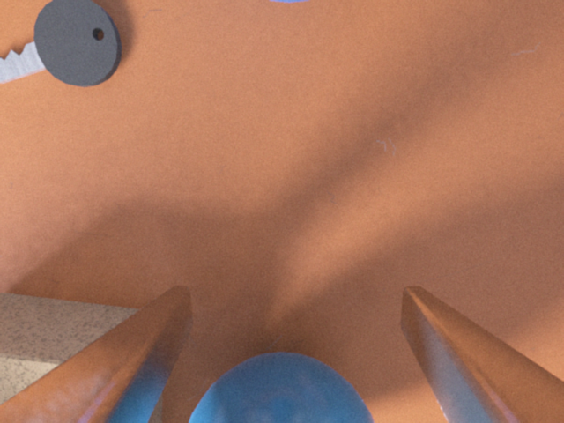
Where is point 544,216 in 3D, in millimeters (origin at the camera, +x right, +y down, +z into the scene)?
(96, 2, 130)

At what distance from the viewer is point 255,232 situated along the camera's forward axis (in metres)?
0.14

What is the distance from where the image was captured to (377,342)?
0.14 meters

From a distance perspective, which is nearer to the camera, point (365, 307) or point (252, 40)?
point (252, 40)

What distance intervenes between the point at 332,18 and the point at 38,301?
5.99 inches

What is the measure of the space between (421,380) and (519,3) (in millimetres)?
142

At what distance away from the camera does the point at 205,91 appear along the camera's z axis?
0.12m

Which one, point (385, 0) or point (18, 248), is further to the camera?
point (18, 248)

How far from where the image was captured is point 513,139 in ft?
0.41

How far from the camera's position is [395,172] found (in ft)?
0.42

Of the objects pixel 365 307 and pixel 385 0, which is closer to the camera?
pixel 385 0

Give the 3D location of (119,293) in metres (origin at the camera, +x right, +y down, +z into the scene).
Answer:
(-0.065, 0.033, 0.142)

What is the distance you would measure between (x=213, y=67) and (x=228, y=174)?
37 millimetres

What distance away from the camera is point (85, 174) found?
5.19 inches

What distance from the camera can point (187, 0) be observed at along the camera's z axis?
11.7 cm

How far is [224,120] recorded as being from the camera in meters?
0.13

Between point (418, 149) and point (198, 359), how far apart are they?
0.12 meters
